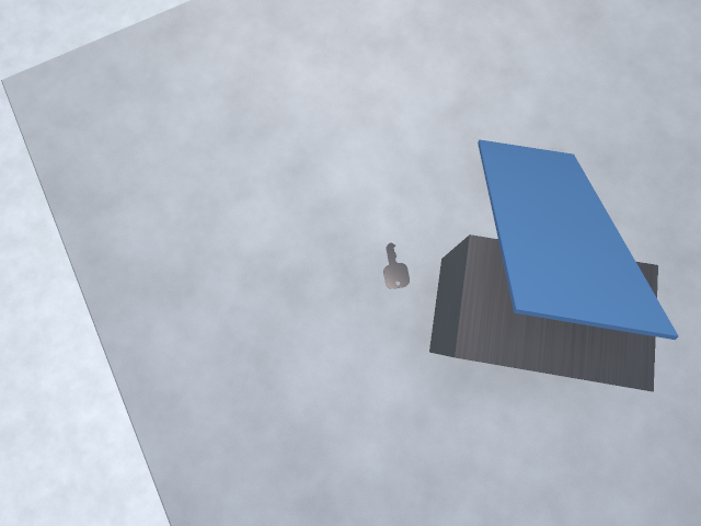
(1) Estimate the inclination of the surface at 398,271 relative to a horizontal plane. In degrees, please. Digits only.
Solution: 0
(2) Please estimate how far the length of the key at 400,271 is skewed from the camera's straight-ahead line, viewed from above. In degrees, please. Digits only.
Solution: 8
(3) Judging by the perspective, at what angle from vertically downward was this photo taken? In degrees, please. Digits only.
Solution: 10
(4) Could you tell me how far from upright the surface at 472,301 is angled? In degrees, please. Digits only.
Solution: 90
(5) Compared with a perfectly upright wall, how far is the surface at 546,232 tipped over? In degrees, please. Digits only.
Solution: 52
